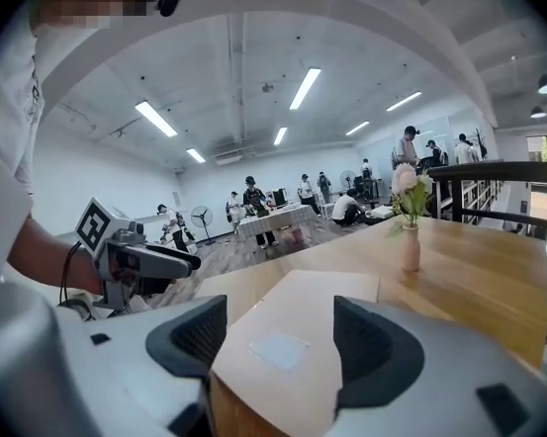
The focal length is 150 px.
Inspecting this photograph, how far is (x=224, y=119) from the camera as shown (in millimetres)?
3528

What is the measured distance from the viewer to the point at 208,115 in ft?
10.217

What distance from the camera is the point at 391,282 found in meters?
0.311

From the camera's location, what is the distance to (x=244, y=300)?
16.87 inches

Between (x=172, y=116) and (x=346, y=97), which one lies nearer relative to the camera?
(x=172, y=116)

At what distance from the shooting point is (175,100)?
2184 millimetres

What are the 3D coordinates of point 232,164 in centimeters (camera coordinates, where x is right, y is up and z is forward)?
(-156.4, 208.1, 546.9)

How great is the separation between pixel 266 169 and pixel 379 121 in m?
4.833

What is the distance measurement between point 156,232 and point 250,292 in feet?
14.041

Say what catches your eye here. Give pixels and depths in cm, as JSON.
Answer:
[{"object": "vase", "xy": [410, 237], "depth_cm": 30.6}]

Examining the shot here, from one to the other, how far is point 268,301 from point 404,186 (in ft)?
1.466

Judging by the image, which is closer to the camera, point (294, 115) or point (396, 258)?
point (396, 258)

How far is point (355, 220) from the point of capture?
3.104 meters

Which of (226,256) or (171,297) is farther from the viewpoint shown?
(226,256)

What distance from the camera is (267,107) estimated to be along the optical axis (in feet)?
11.778

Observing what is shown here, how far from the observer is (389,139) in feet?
14.043

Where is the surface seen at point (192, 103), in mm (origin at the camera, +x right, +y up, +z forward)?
(-1734, 2461, 2501)

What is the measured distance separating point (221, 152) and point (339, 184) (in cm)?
492.0
